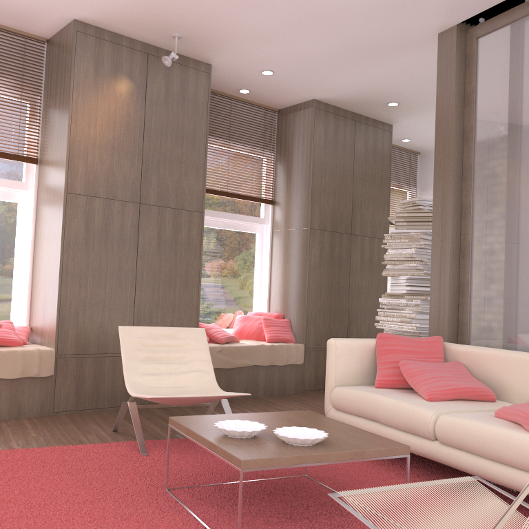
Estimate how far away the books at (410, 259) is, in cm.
614.6
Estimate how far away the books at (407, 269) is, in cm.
614.8
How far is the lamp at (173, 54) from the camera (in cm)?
525.8
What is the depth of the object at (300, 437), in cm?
272.9
